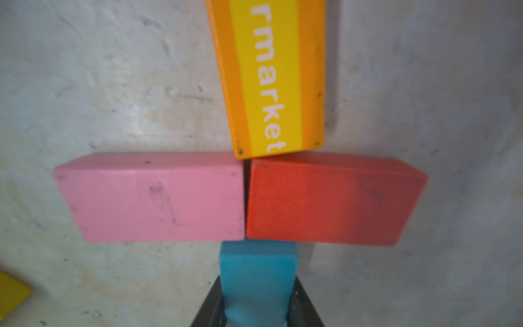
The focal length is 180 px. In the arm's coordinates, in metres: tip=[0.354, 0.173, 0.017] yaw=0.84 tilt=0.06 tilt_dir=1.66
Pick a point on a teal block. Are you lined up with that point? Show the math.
Teal block: pixel (258, 265)
Going straight down, the gripper lands at: (259, 275)
Error right in the picture: about -0.001 m
Error up in the picture: about 0.026 m
Picture right, in the arm's axes = (cos(yaw), sin(yaw)) = (cos(0.84), sin(0.84)) = (0.667, 0.745)
Picture up, in the arm's axes = (-sin(yaw), cos(yaw)) = (-0.745, 0.667)
Move = error right * picture right + error up * picture up = -0.001 * (0.667, 0.745) + 0.026 * (-0.745, 0.667) = (-0.020, 0.017) m
Target = tip + move = (0.354, 0.173) + (-0.020, 0.017) = (0.334, 0.190) m
Distance to move = sqrt((-0.020)^2 + 0.017^2) = 0.026 m
Lined up (within 0.02 m)? 0.026 >= 0.02, so no
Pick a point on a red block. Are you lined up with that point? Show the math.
Red block: pixel (329, 198)
Going straight down, the gripper lands at: (259, 275)
Error right in the picture: about 0.023 m
Error up in the picture: about 0.052 m
Picture right, in the arm's axes = (cos(yaw), sin(yaw)) = (cos(0.84), sin(0.84)) = (0.667, 0.745)
Picture up, in the arm's axes = (-sin(yaw), cos(yaw)) = (-0.745, 0.667)
Move = error right * picture right + error up * picture up = 0.023 * (0.667, 0.745) + 0.052 * (-0.745, 0.667) = (-0.023, 0.052) m
Target = tip + move = (0.354, 0.173) + (-0.023, 0.052) = (0.331, 0.225) m
Distance to move = sqrt((-0.023)^2 + 0.052^2) = 0.057 m
Lined up (within 0.02 m)? 0.057 >= 0.02, so no
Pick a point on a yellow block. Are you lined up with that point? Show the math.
Yellow block: pixel (286, 108)
Going straight down, the gripper lands at: (259, 275)
Error right in the picture: about 0.007 m
Error up in the picture: about 0.079 m
Picture right, in the arm's axes = (cos(yaw), sin(yaw)) = (cos(0.84), sin(0.84)) = (0.667, 0.745)
Picture up, in the arm's axes = (-sin(yaw), cos(yaw)) = (-0.745, 0.667)
Move = error right * picture right + error up * picture up = 0.007 * (0.667, 0.745) + 0.079 * (-0.745, 0.667) = (-0.054, 0.058) m
Target = tip + move = (0.354, 0.173) + (-0.054, 0.058) = (0.300, 0.231) m
Distance to move = sqrt((-0.054)^2 + 0.058^2) = 0.079 m
Lined up (within 0.02 m)? 0.079 >= 0.02, so no
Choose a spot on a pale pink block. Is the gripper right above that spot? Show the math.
Pale pink block: pixel (135, 196)
Going straight down, the gripper lands at: (259, 275)
Error right in the picture: about -0.043 m
Error up in the picture: about 0.051 m
Picture right, in the arm's axes = (cos(yaw), sin(yaw)) = (cos(0.84), sin(0.84)) = (0.667, 0.745)
Picture up, in the arm's axes = (-sin(yaw), cos(yaw)) = (-0.745, 0.667)
Move = error right * picture right + error up * picture up = -0.043 * (0.667, 0.745) + 0.051 * (-0.745, 0.667) = (-0.067, 0.002) m
Target = tip + move = (0.354, 0.173) + (-0.067, 0.002) = (0.287, 0.175) m
Distance to move = sqrt((-0.067)^2 + 0.002^2) = 0.067 m
Lined up (within 0.02 m)? 0.067 >= 0.02, so no
